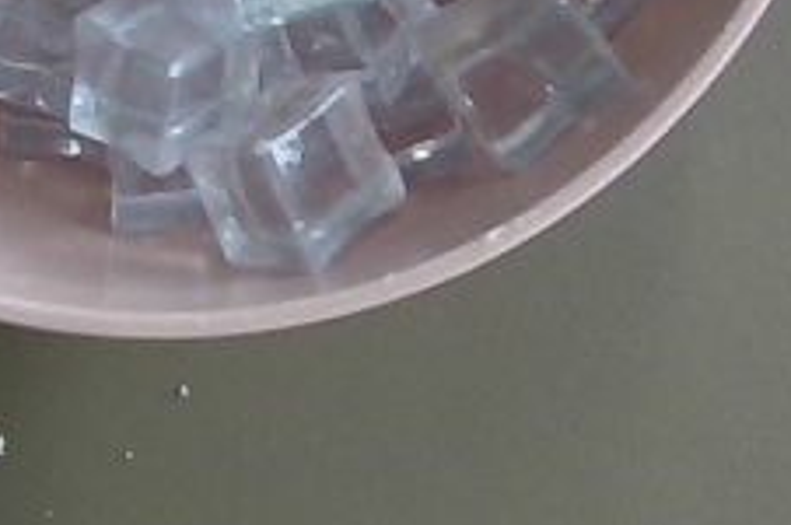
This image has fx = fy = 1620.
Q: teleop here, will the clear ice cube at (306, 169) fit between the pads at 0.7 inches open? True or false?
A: False.
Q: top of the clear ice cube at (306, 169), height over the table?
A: It reaches 3.2 inches.
